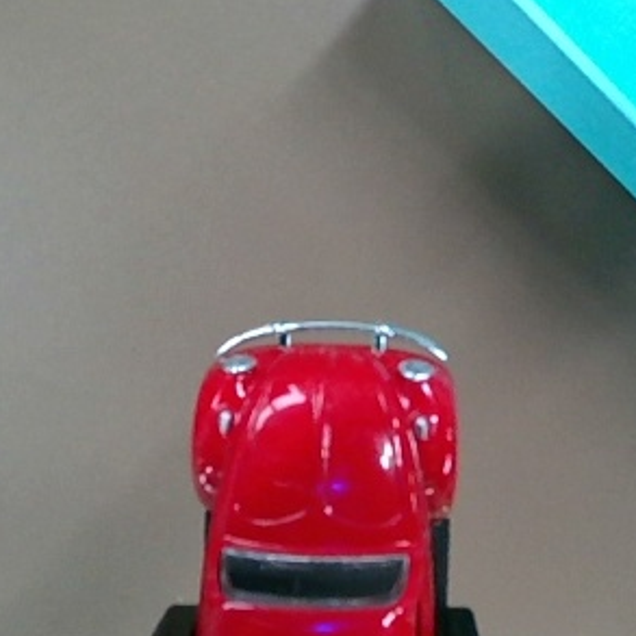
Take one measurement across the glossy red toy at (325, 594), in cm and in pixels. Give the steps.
True span ≈ 3.6 cm
Edges: (202, 592), (434, 596)
Apparent span = √((434 - 202)² + (596 - 592)²) = 232 px
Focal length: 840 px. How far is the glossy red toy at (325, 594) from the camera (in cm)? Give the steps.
Depth = focal length · true span / apparent span = 840 · 3.6 / 232 = 13.0 cm
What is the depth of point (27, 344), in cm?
35.3
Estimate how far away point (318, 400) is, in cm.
13.5
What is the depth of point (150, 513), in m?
0.381
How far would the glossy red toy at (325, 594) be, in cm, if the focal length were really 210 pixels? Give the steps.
Depth = focal length · true span / apparent span = 210 · 3.6 / 232 = 3.3 cm
